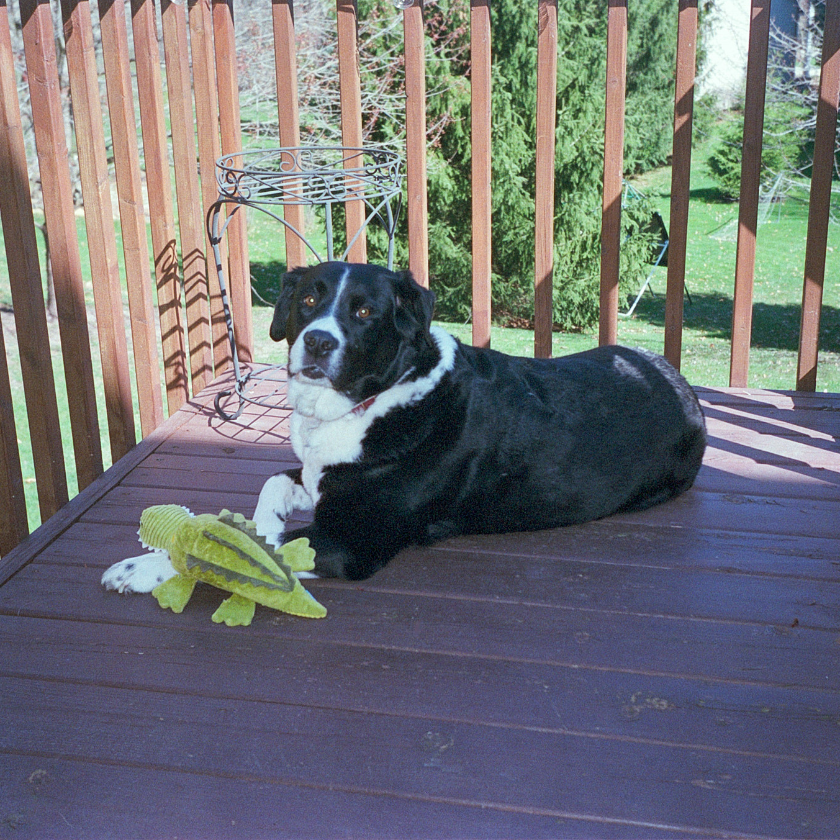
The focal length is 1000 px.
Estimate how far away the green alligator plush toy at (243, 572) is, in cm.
213.7
